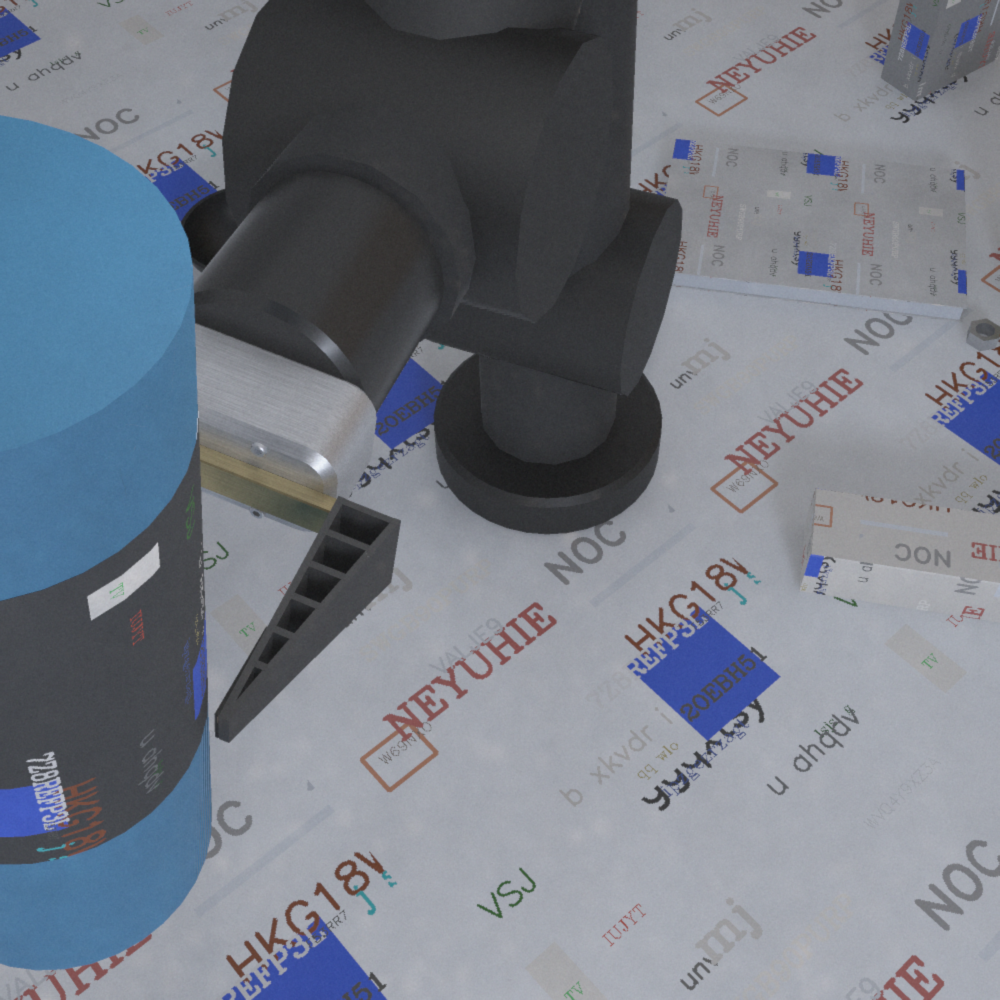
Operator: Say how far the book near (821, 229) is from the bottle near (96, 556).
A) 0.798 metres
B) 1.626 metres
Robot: A
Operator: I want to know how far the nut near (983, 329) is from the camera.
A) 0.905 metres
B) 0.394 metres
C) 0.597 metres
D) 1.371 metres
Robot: A
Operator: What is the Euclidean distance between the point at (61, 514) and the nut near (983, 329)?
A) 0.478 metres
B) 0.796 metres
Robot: B
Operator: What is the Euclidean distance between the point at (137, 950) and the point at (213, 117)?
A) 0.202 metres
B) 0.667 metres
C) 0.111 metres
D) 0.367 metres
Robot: B
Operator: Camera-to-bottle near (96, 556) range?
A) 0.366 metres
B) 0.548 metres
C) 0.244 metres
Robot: C
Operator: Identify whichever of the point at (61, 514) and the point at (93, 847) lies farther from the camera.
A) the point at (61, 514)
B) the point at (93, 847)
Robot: B
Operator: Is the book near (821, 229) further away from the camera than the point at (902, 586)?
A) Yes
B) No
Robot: A
